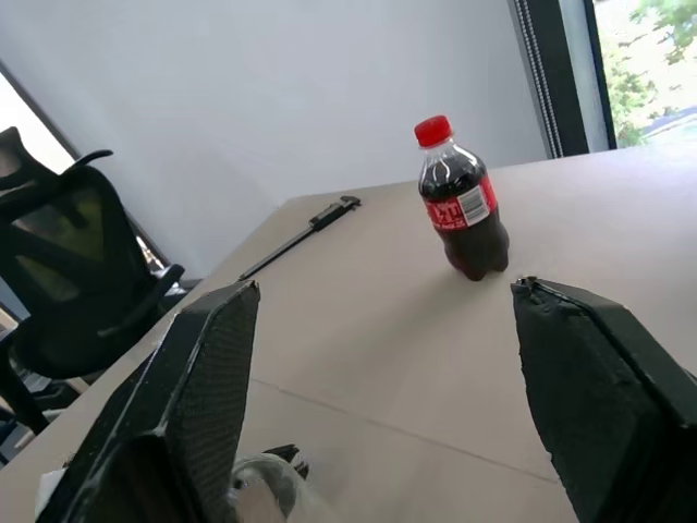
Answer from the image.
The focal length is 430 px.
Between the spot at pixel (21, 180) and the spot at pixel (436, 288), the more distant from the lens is the spot at pixel (21, 180).
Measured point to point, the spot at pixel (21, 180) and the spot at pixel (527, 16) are 1.102 m apart.
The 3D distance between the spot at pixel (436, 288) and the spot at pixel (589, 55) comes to 0.549 m.
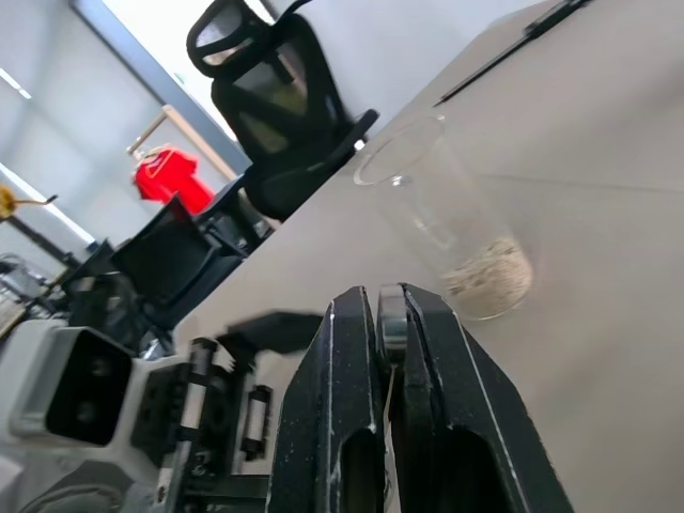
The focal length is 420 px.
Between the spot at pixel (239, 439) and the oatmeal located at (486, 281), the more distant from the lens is the oatmeal located at (486, 281).
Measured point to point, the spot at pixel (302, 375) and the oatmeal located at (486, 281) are 0.208 m apart.
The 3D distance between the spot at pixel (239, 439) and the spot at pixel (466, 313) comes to 0.161 m.
